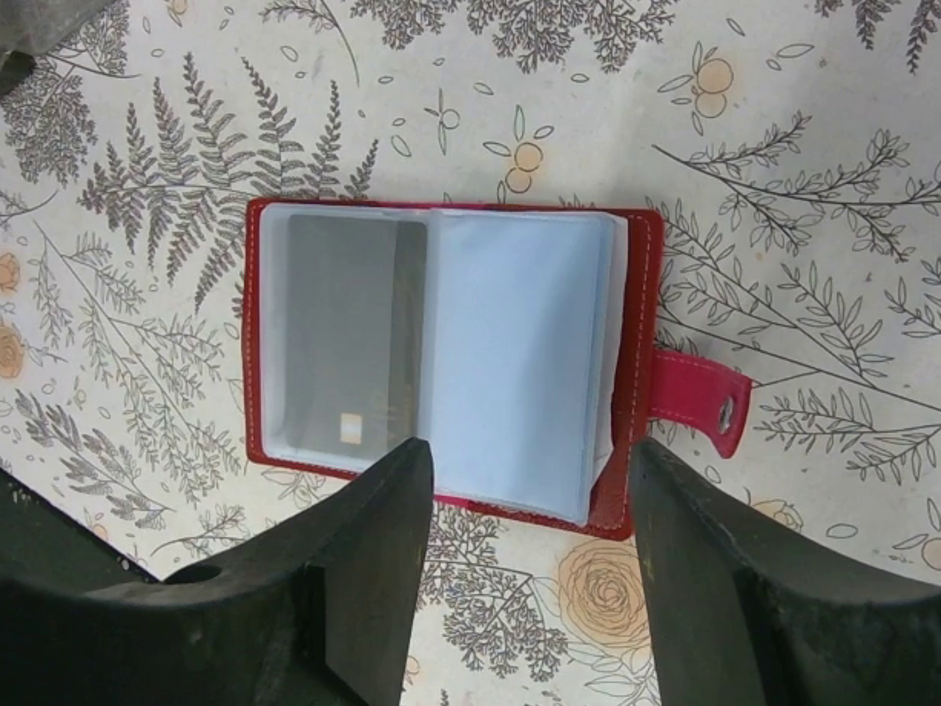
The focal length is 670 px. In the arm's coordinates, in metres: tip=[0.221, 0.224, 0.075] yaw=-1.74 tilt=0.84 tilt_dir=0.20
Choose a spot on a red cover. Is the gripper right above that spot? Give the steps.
Red cover: pixel (610, 525)
Spot straight below the gripper: (603, 412)
Offset right in the picture ≈ 0.000 m
Offset up in the picture ≈ -0.038 m
Picture right, in the arm's axes = (cos(yaw), sin(yaw)) = (cos(-1.74), sin(-1.74)) = (-0.168, -0.986)
Picture up, in the arm's axes = (-sin(yaw), cos(yaw)) = (0.986, -0.168)
Move = offset right × picture right + offset up × picture up = 0.000 × (-0.168, -0.986) + (-0.038) × (0.986, -0.168) = (-0.037, 0.006) m
New position = tip + move = (0.221, 0.224) + (-0.037, 0.006) = (0.184, 0.230) m
Length of the move = √((-0.037)² + 0.006²) = 0.037 m
Lined up (within 0.02 m)? 0.037 ≥ 0.02, so no
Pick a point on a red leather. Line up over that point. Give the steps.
Red leather: pixel (696, 385)
Spot straight below the gripper: (603, 412)
Offset right in the picture ≈ 0.028 m
Offset up in the picture ≈ 0.009 m
Picture right, in the arm's axes = (cos(yaw), sin(yaw)) = (cos(-1.74), sin(-1.74)) = (-0.168, -0.986)
Picture up, in the arm's axes = (-sin(yaw), cos(yaw)) = (0.986, -0.168)
Move = offset right × picture right + offset up × picture up = 0.028 × (-0.168, -0.986) + 0.009 × (0.986, -0.168) = (0.004, -0.029) m
New position = tip + move = (0.221, 0.224) + (0.004, -0.029) = (0.225, 0.195) m
Length of the move = √(0.004² + (-0.029)²) = 0.029 m
Lined up already (within 0.02 m)? 0.029 ≥ 0.02, so no
